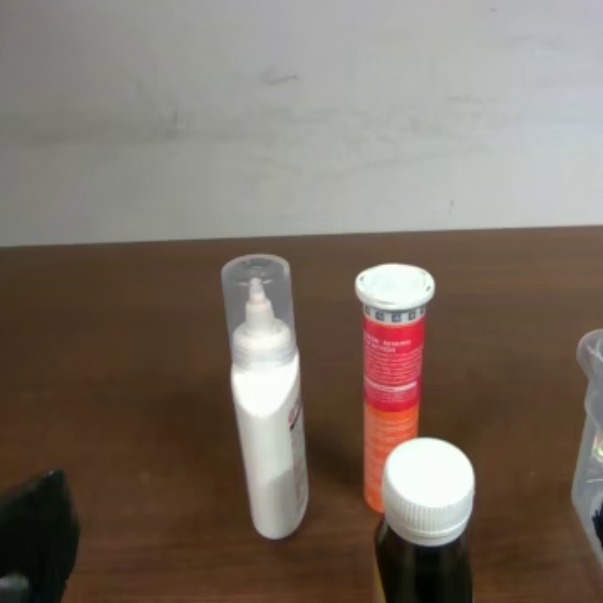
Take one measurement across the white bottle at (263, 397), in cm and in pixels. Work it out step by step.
Actual size ≈ 2.9 cm
Edge pixels: (234, 400), (299, 395)
Apparent size = √((299 − 234)² + (400 − 395)²) = 65 px
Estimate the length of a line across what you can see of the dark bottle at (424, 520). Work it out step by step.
Actual size ≈ 2.7 cm
Edge pixels: (382, 520), (466, 521)
Apparent size = √((466 − 382)² + (521 − 520)²) = 84 px
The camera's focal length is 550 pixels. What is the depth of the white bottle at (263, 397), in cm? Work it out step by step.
Distance = focal length × actual size ÷ apparent size = 550 × 2.9 ÷ 65 = 24.5 cm
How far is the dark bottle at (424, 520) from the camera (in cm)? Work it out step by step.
Distance = focal length × actual size ÷ apparent size = 550 × 2.7 ÷ 84 = 17.7 cm
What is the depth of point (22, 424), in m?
0.37
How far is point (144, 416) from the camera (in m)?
0.37
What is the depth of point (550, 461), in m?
0.33
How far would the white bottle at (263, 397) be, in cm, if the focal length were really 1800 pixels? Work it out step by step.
Distance = focal length × actual size ÷ apparent size = 1800 × 2.9 ÷ 65 = 80.3 cm
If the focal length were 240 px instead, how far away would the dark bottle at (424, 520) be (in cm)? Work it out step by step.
Distance = focal length × actual size ÷ apparent size = 240 × 2.7 ÷ 84 = 7.7 cm
